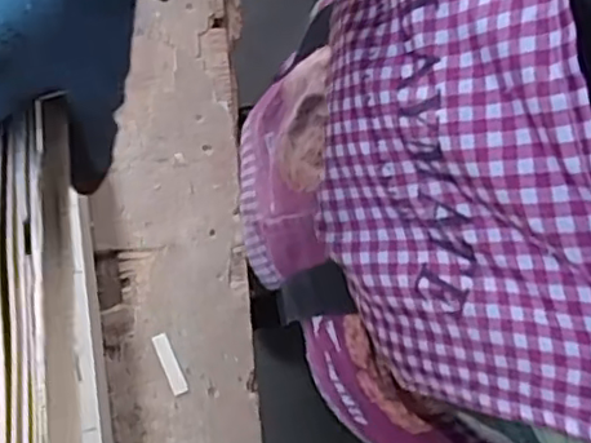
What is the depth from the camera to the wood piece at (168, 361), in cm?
64.4
